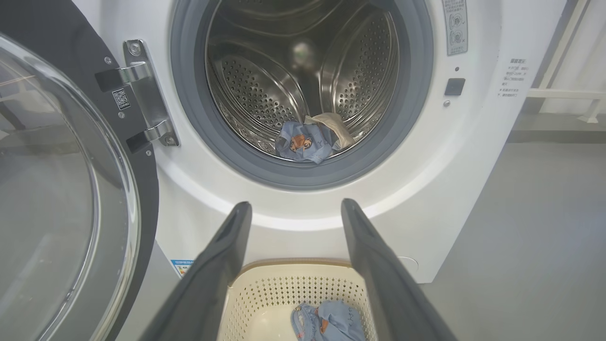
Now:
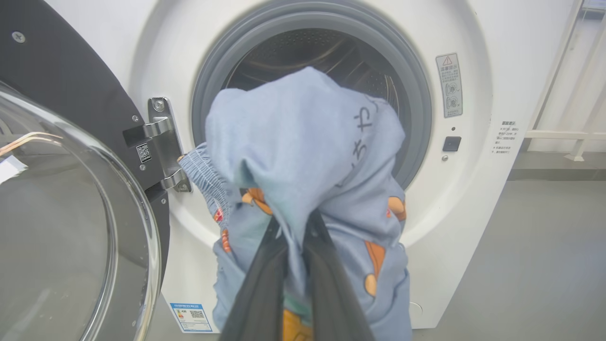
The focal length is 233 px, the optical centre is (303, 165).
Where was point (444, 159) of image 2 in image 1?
[446, 104]
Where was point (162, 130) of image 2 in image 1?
[140, 76]
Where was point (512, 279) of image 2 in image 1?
[513, 238]
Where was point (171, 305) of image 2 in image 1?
[172, 261]
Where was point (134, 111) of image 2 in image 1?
[106, 52]
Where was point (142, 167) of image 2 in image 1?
[121, 115]
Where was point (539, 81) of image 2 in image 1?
[554, 11]
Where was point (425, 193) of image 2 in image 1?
[424, 143]
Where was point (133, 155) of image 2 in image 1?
[109, 100]
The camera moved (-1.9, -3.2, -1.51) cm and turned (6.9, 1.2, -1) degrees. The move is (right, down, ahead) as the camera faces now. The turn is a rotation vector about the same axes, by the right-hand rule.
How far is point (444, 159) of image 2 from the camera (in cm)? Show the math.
Match in image 1: (446, 104)
Lens distortion: small
Without the rotation = (446, 104) rotated by (-6.9, -1.2, 1) degrees = (437, 136)
Disparity in y = 136 - 159 = -23 px
Pixels from centre = 136 - 165 = -29 px
Depth = (focal length * move down - pixels from centre * move ahead) / disparity = (233 * (-3.2) - (-29) * (-1.51)) / (-23) = (-745.6 - 43.79) / (-23) = -789.39 / (-23) = 34.3 cm
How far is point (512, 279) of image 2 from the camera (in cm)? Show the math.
Match in image 1: (513, 238)
Lens distortion: too large to triangulate
Depth ≈ 64.4 cm
